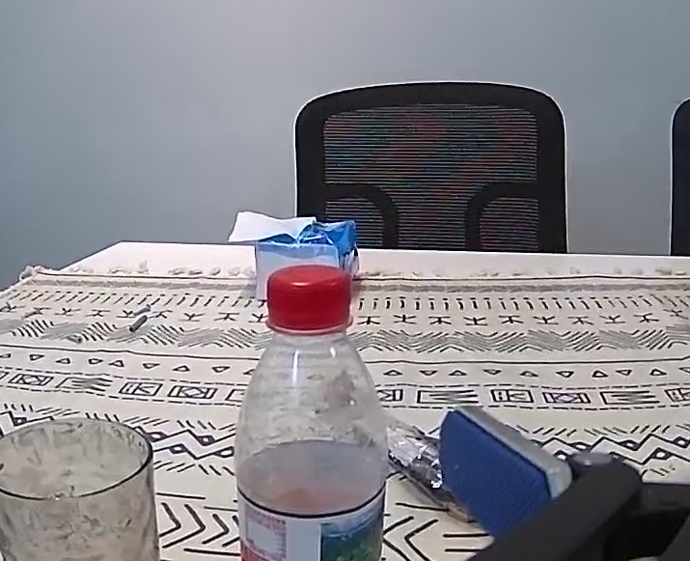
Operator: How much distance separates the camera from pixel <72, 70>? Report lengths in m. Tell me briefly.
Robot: In this image, the depth of pixel <72, 70> is roughly 1.88 m.
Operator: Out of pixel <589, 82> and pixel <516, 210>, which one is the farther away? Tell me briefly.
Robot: Of pixel <589, 82> and pixel <516, 210>, the one with the larger depth is pixel <589, 82>.
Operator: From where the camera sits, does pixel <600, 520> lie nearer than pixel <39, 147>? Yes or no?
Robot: yes
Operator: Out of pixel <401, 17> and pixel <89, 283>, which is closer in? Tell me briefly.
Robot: Weighing pixel <401, 17> against pixel <89, 283> for camera distance, the nearer is pixel <89, 283>.
